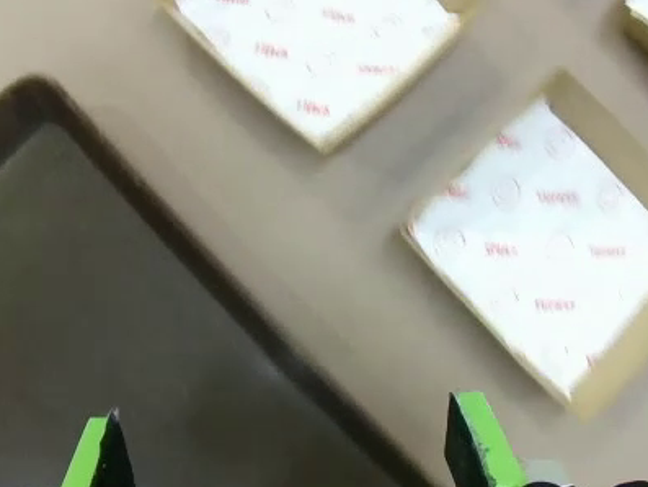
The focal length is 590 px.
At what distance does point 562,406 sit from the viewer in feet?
1.007

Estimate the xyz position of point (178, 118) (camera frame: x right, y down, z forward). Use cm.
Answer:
(-8.3, -7.2, 32.8)

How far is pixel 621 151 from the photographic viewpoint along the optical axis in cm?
30.4

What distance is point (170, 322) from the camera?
0.312 m

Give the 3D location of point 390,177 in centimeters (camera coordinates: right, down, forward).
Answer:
(3.7, -3.6, 32.2)

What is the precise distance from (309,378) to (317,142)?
0.405 feet

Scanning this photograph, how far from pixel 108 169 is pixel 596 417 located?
313 mm

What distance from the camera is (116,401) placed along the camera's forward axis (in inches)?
12.16

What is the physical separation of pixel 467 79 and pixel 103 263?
233mm

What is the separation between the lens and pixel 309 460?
30.4 cm

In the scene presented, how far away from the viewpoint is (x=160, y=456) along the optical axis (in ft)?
1.002

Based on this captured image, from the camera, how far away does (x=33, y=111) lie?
0.321m

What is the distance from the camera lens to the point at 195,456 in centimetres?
30.5

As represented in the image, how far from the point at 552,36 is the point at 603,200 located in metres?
0.103

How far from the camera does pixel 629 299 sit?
1.020 ft

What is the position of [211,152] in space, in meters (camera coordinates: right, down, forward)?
(-0.063, -0.051, 0.325)

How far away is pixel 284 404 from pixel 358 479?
5.8cm

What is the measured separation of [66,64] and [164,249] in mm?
138
